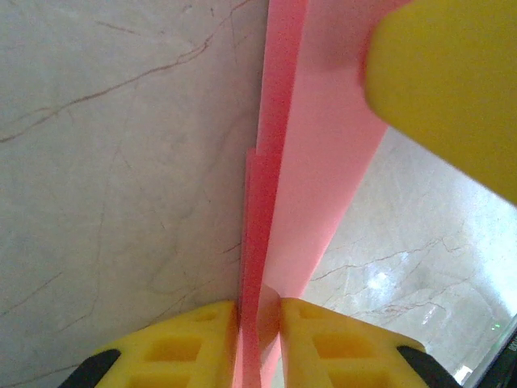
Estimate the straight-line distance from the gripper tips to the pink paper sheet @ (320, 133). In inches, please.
I estimate 2 inches.

